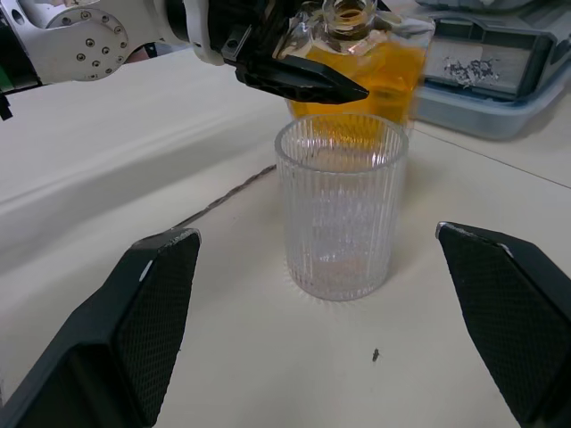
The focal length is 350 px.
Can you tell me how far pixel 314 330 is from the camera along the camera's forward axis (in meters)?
0.199

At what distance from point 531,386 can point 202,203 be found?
0.259m

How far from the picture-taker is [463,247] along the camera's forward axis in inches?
3.55

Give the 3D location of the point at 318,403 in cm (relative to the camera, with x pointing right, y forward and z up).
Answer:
(1.6, 16.6, -9.3)

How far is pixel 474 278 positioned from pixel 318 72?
6.50 inches

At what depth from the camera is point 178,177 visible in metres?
0.328

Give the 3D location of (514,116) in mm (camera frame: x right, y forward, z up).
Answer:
(212, 322, 87)

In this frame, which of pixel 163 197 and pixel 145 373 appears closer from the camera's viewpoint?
pixel 145 373

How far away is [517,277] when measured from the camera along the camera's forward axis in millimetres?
69

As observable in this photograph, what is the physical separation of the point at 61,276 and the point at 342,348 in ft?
0.640

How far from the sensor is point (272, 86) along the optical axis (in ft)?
0.750

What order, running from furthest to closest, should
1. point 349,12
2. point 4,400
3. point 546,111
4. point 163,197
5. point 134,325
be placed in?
1. point 546,111
2. point 163,197
3. point 349,12
4. point 4,400
5. point 134,325

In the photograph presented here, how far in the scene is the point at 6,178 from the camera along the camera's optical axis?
1.122 ft

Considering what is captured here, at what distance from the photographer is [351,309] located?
20.8cm

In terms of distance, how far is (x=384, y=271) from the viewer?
21.6 cm

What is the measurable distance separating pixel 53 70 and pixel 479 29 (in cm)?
36.7

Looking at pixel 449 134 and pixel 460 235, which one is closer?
pixel 460 235
